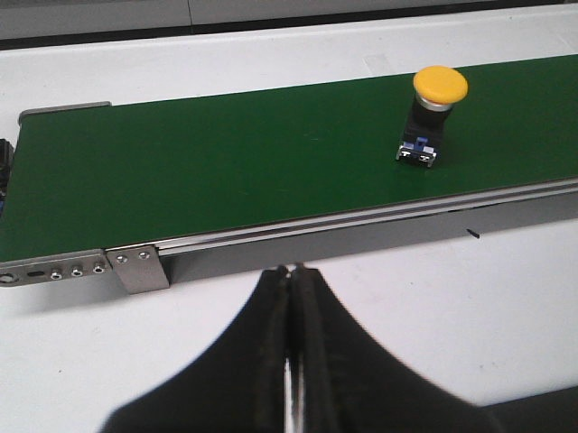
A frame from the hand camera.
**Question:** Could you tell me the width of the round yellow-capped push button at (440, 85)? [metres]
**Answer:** About 0.038 m

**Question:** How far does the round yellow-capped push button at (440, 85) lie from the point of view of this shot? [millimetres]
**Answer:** About 327 mm

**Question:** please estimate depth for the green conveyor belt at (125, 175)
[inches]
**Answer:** About 14.0 in

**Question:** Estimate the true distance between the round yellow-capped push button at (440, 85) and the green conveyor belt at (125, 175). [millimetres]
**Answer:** About 252 mm

